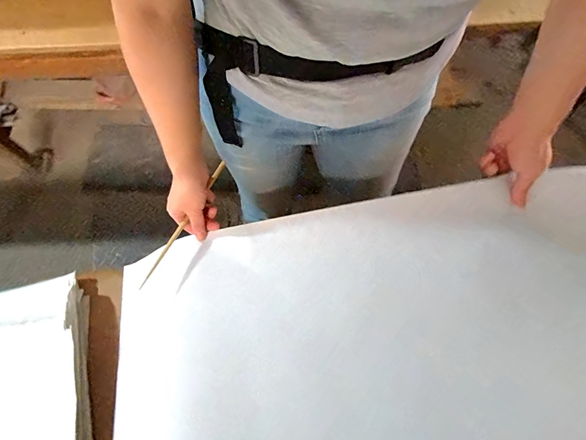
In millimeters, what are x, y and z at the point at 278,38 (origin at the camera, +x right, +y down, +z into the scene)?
(-15, -170, 320)

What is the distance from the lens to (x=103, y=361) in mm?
563

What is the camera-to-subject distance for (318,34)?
306 mm

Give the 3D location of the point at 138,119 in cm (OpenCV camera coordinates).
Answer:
(-59.8, -38.5, 124.7)

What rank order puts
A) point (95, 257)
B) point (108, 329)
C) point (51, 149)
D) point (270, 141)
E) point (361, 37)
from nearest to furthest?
point (361, 37), point (270, 141), point (108, 329), point (95, 257), point (51, 149)

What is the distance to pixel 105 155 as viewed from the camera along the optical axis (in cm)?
121.9

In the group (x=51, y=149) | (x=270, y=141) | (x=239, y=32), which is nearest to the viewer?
(x=239, y=32)

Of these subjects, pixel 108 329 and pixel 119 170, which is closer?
pixel 108 329

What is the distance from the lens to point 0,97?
37.32 inches

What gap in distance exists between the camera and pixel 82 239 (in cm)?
117.0

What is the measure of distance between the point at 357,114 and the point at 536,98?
0.235 m

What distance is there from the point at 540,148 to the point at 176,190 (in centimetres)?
48.9

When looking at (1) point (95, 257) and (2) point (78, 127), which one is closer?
(1) point (95, 257)

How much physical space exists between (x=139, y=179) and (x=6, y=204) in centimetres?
48.0

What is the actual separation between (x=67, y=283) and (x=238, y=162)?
384mm

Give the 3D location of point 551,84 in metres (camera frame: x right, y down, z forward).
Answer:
(0.298, -0.158, 0.435)

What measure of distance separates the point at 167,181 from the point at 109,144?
259 mm

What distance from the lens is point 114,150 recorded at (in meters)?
1.236

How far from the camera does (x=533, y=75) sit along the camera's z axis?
1.471 feet

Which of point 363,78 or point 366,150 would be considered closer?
point 363,78

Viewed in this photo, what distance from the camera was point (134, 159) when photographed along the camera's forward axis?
1273 millimetres

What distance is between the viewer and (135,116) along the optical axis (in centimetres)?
123.5

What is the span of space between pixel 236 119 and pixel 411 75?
23.0cm
